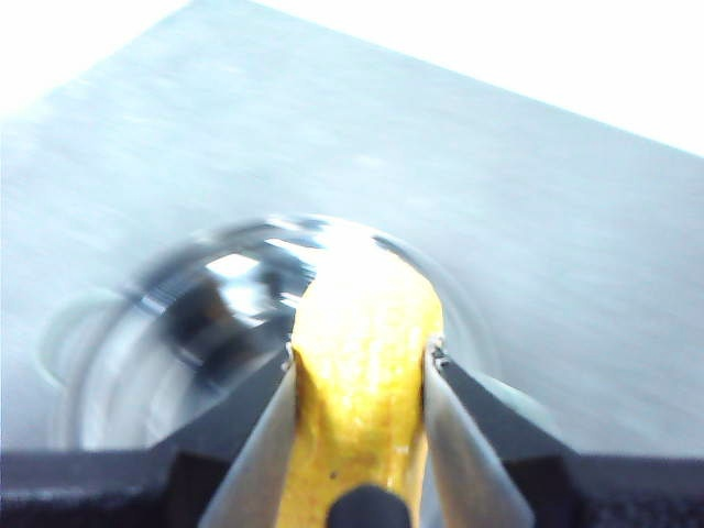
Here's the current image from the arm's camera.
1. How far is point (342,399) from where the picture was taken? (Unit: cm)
About 11.5 cm from the camera.
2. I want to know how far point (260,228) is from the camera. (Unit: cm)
It's roughly 34.0 cm from the lens.
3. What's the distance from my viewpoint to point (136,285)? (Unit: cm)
It's about 31.0 cm away.
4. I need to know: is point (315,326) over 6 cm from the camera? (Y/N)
Y
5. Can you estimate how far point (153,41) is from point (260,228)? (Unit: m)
Best guess: 0.510 m.
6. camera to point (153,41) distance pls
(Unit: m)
Somewhere near 0.699 m.
